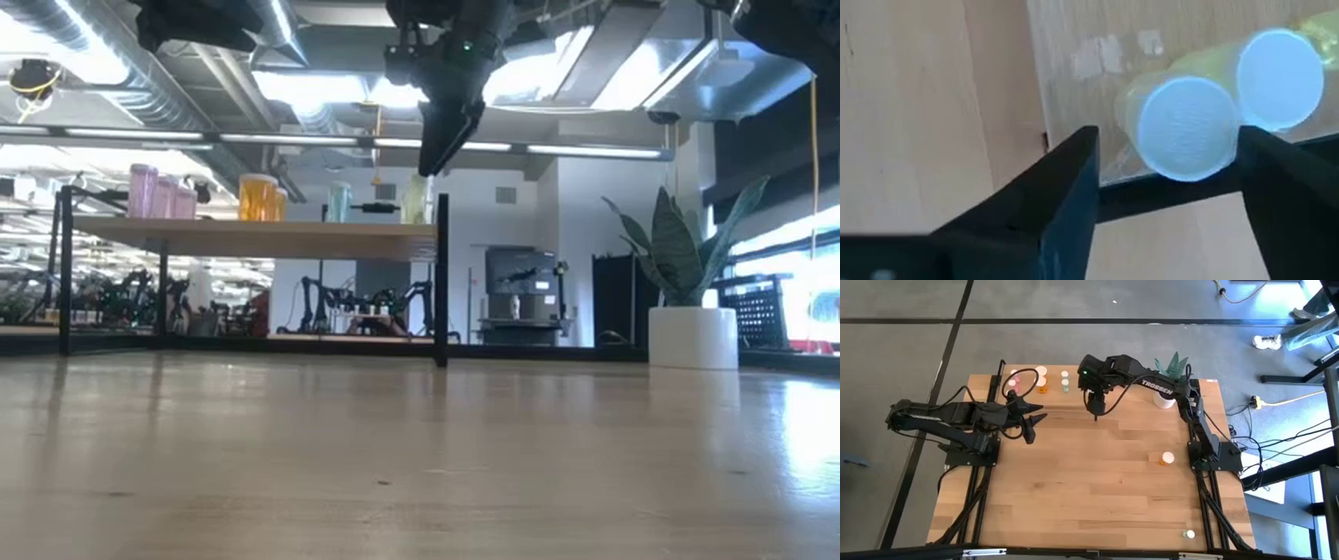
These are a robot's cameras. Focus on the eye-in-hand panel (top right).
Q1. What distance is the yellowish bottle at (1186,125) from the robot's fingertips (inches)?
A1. About 0.4 in.

